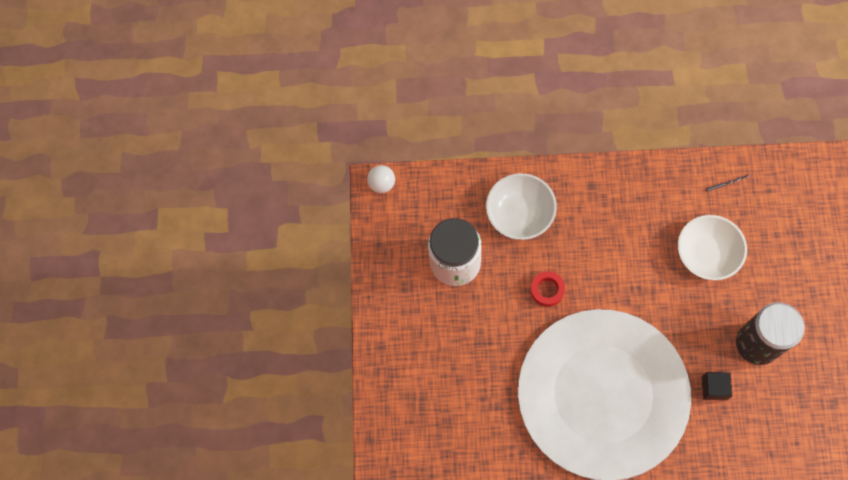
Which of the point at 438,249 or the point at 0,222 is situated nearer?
the point at 438,249

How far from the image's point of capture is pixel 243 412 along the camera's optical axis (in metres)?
2.436

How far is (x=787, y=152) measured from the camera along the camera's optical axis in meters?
1.640

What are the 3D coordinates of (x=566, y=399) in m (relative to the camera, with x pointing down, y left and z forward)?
(0.234, -0.209, 1.533)

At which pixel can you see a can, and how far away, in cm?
[770, 333], 143.0 cm

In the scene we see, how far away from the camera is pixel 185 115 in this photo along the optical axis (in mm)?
2679

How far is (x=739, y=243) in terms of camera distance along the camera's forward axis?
5.172ft

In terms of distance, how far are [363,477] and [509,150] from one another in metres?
1.269

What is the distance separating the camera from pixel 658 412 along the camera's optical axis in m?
1.517

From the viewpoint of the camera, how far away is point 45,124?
268.9 centimetres

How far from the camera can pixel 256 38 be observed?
107.81 inches

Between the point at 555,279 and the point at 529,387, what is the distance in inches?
6.61

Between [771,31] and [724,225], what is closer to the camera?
[724,225]

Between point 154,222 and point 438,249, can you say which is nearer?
point 438,249

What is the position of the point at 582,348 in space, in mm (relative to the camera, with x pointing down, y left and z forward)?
(161, -236, 1554)

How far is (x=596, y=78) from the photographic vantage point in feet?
8.724

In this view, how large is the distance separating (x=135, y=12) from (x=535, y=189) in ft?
5.177

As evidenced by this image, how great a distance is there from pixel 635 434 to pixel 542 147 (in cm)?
120.9
